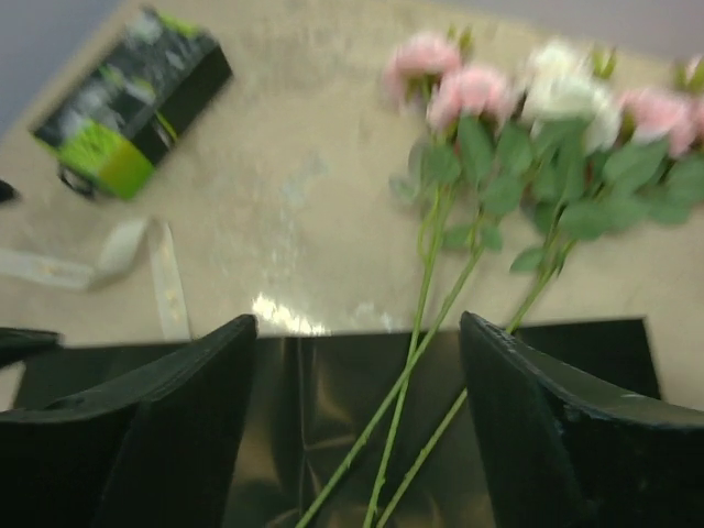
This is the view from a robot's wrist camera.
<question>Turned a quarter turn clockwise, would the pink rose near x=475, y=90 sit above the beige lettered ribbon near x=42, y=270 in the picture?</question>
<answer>no</answer>
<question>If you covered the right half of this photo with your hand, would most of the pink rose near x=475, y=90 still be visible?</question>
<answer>no</answer>
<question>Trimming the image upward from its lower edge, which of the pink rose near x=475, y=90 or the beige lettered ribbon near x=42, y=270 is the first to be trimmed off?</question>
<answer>the beige lettered ribbon</answer>
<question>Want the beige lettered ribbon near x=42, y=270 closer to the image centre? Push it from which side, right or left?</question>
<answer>left</answer>
